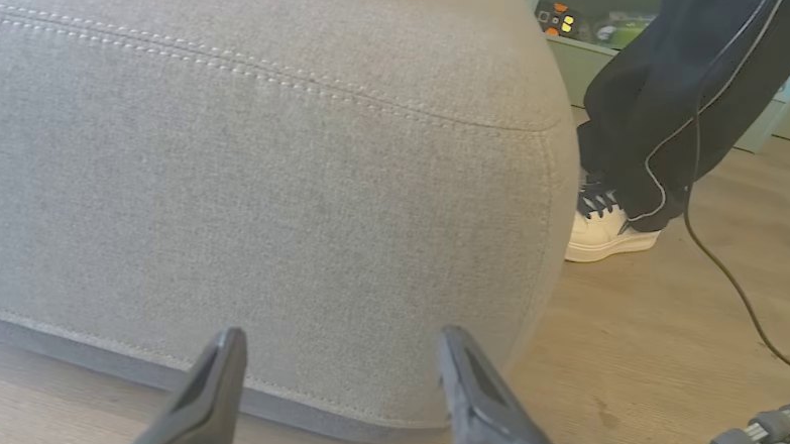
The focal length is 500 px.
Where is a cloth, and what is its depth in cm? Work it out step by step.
Pixel: (653, 82)
Edges: (661, 9), (775, 93)
Span in the image = √((775 − 661)² + (93 − 9)²) = 142 px
Physical span ≈ 19.5 cm
Depth = focal length × physical span ÷ span in the image = 500 × 19.5 ÷ 142 = 68.7 cm
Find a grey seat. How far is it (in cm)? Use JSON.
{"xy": [141, 147], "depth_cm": 27.1}
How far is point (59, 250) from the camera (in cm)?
32.1
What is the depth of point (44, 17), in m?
0.263
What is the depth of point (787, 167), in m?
1.404
